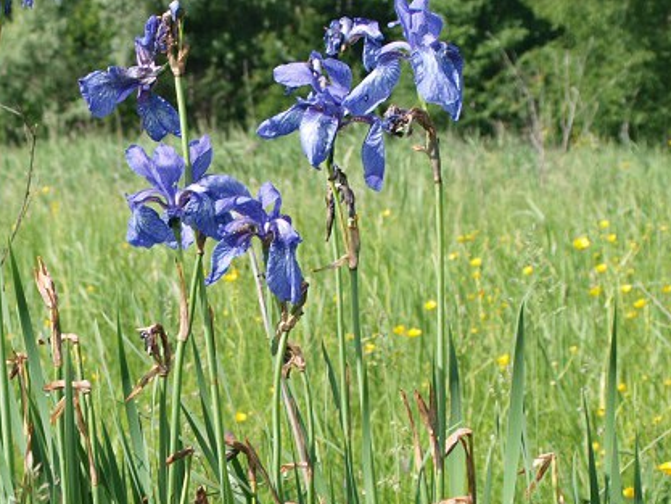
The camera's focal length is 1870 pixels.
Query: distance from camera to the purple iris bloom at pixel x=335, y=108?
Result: 1079 mm.
